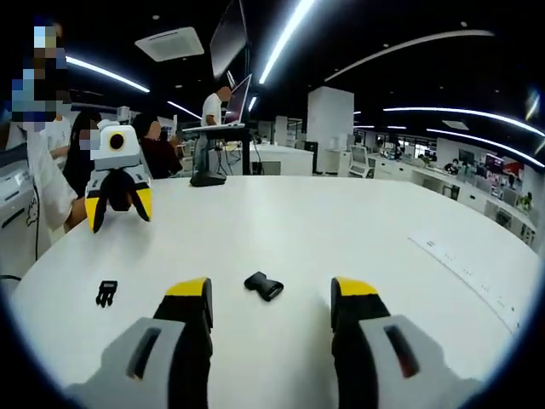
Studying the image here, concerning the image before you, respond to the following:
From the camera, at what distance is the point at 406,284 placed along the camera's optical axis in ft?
0.42

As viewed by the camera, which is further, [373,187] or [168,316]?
[373,187]

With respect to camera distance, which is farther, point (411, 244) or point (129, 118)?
point (129, 118)

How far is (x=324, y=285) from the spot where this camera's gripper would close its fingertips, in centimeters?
4.2

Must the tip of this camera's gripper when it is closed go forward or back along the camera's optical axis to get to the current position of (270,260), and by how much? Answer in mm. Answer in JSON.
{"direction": "forward", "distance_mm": 51}

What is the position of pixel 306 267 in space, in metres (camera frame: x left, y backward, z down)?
(-0.034, -0.168, 0.063)

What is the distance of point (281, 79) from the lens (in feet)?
13.26

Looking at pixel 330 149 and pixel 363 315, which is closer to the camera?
pixel 363 315

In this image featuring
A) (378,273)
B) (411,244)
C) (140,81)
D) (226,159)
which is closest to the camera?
(378,273)

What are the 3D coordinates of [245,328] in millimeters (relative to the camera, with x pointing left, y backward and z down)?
(18, -101, 86)

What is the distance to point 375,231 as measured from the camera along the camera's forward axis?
23.7cm

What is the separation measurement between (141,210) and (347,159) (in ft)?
12.55

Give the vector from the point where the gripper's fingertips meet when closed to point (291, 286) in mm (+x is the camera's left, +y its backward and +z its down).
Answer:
(-6, -15, 16)

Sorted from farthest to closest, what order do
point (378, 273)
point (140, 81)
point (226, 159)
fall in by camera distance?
point (140, 81) → point (226, 159) → point (378, 273)

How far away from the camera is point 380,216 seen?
294mm

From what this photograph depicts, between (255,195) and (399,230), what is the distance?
28.9 cm

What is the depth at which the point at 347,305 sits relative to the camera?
7.3 centimetres

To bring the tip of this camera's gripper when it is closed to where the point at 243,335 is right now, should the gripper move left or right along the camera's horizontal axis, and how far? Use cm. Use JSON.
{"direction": "left", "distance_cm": 3.0}

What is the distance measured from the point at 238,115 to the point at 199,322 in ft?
2.64

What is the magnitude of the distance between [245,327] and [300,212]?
8.75 inches

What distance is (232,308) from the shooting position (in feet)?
0.38

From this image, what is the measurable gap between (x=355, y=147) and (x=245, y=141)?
2.79m

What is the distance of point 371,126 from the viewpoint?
15.248ft

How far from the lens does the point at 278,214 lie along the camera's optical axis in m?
0.29

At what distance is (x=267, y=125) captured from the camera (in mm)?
5165

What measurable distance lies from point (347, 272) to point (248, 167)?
36.92 inches

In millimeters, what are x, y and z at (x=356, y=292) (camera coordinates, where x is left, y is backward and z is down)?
(-47, -82, 49)
